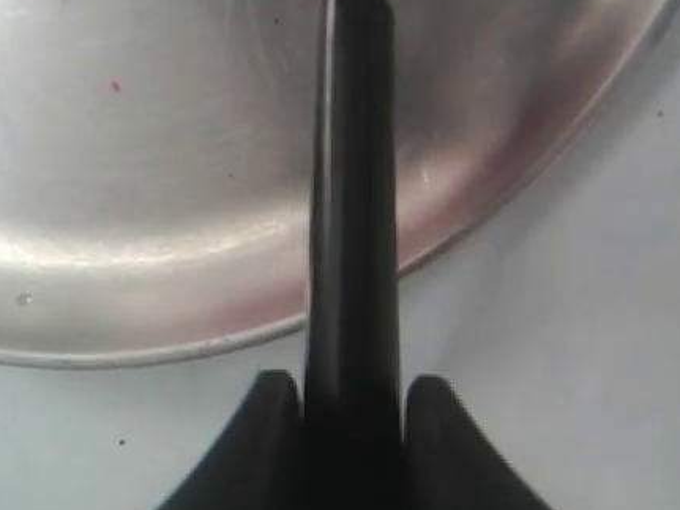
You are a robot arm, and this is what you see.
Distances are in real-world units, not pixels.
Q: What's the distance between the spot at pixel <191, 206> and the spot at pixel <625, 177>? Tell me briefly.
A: I get 0.096 m.
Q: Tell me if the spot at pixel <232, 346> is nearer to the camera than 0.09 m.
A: no
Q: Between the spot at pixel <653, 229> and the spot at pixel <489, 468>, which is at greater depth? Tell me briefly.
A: Probably the spot at pixel <653, 229>.
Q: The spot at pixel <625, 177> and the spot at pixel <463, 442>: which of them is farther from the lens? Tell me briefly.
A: The spot at pixel <625, 177> lies farther out.
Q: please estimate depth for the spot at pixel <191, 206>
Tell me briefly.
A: 0.173 m, roughly.
